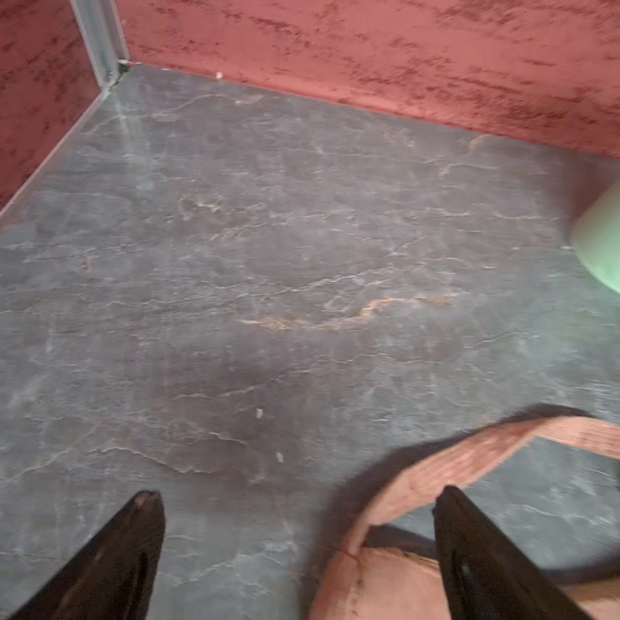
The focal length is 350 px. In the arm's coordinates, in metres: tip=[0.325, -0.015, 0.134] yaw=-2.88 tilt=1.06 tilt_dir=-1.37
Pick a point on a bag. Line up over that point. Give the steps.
Bag: pixel (378, 584)
Spot straight below the gripper: (273, 530)
Offset right in the picture ~ 0.053 m
Offset up in the picture ~ -0.022 m
Picture right, in the arm's axes = (cos(yaw), sin(yaw)) = (cos(-2.88), sin(-2.88)) = (-0.966, -0.259)
Picture up, in the arm's axes = (-sin(yaw), cos(yaw)) = (0.259, -0.966)
Move = offset right * picture right + offset up * picture up = 0.053 * (-0.966, -0.259) + (-0.022) * (0.259, -0.966) = (-0.057, 0.008) m
New position = tip + move = (0.325, -0.015) + (-0.057, 0.008) = (0.268, -0.007) m
Distance to move = sqrt((-0.057)**2 + 0.008**2) = 0.058 m
Already lined up (within 0.02 m)? 0.058 >= 0.02, so no
